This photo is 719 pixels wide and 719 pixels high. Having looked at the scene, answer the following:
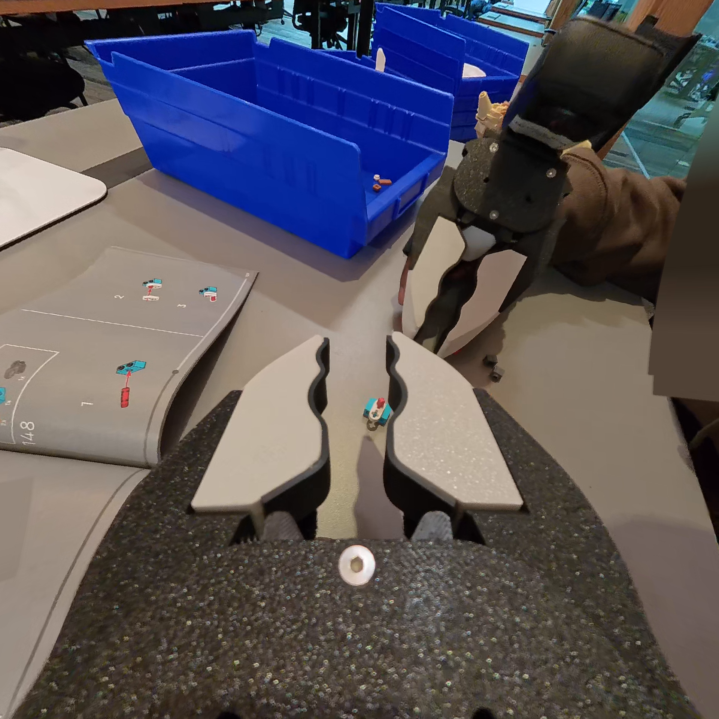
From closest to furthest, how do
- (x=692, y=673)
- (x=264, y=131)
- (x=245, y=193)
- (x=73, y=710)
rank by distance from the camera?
(x=73, y=710) < (x=692, y=673) < (x=264, y=131) < (x=245, y=193)

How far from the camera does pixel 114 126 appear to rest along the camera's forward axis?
0.40m

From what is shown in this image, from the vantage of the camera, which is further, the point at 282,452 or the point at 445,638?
the point at 282,452

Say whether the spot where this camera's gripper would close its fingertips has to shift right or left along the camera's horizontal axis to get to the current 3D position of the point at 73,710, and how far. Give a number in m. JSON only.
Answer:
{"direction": "left", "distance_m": 0.034}

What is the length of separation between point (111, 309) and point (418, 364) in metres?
0.22

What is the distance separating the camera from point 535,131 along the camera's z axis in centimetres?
17.2

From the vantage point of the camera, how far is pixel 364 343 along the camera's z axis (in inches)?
9.50

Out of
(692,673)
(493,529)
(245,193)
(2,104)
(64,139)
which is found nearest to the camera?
(493,529)

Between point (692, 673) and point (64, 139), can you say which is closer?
point (692, 673)

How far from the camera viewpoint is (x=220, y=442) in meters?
0.08

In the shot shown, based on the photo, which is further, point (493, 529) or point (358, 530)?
point (358, 530)

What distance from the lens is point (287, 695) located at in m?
0.04

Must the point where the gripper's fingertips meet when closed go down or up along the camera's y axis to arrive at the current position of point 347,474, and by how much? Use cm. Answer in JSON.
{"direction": "down", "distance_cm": 7.8}

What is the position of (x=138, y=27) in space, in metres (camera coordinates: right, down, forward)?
(-1.033, -1.551, 1.410)

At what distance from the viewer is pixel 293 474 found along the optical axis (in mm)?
69

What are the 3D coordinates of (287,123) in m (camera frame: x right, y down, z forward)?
(-0.053, -0.174, 0.223)

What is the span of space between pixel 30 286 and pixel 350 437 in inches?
10.56

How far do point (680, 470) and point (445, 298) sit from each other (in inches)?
8.25

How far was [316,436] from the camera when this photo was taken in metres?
0.08

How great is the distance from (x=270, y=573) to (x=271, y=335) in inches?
7.86

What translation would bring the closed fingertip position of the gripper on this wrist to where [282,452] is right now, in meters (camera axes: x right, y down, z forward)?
(-0.018, 0.032, -0.070)

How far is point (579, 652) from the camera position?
1.61 inches

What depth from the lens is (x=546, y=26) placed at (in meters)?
3.91

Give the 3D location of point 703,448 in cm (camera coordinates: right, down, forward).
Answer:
(25.2, 6.5, 22.1)

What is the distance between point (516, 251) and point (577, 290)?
0.17 meters

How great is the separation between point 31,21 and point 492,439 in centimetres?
215.0

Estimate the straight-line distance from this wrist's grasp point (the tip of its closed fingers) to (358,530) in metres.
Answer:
0.10
